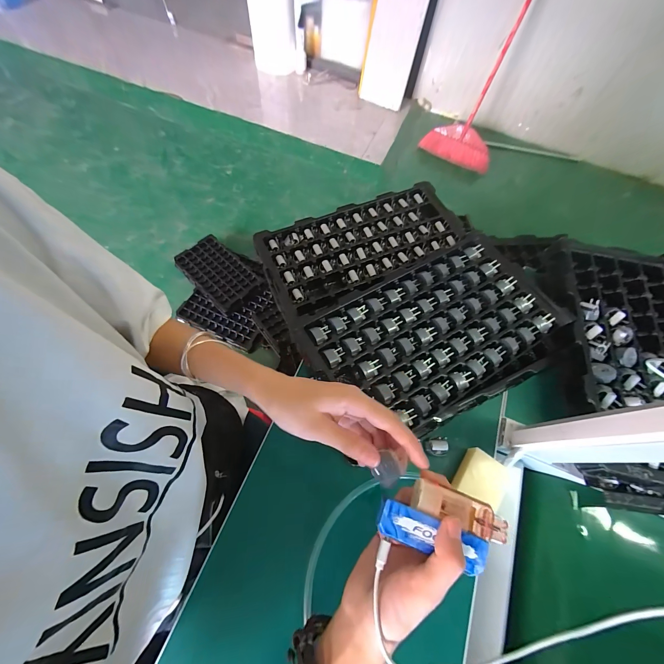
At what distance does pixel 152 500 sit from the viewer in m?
0.27

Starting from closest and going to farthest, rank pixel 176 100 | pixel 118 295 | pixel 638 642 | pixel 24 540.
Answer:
1. pixel 24 540
2. pixel 118 295
3. pixel 638 642
4. pixel 176 100

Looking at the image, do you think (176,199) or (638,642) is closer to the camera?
(638,642)

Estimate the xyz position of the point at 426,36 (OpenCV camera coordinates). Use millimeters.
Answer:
(550, -1725, 1696)

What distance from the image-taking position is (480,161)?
1.83 metres

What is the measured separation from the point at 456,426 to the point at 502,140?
8.092ft

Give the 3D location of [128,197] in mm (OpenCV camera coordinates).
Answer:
(-1085, -717, 1549)

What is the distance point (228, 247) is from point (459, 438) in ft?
4.47

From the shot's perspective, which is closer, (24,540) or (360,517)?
(24,540)

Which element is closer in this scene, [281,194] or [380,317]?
[380,317]

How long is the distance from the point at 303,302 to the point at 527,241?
584 millimetres

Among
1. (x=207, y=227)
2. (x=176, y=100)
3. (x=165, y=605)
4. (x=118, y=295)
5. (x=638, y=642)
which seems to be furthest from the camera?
(x=176, y=100)

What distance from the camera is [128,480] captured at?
24.8 centimetres

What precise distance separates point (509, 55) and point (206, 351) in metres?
2.22

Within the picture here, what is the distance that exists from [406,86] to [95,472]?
2.66 meters

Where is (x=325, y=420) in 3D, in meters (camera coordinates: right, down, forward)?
(-0.005, 0.074, 0.240)

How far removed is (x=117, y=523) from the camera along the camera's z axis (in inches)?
9.07

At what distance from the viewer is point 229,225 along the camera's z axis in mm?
1513

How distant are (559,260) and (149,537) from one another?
0.65m

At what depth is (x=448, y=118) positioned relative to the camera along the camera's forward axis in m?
2.10

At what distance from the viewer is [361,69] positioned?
2.01 meters

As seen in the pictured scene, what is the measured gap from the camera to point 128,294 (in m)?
0.28

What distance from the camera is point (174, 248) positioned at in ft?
4.69
